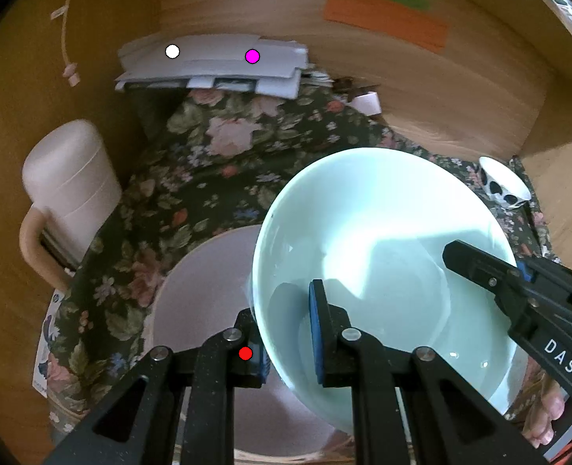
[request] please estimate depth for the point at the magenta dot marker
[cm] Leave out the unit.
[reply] 21.5
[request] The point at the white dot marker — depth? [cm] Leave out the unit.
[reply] 22.1
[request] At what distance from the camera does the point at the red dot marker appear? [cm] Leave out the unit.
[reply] 7.4
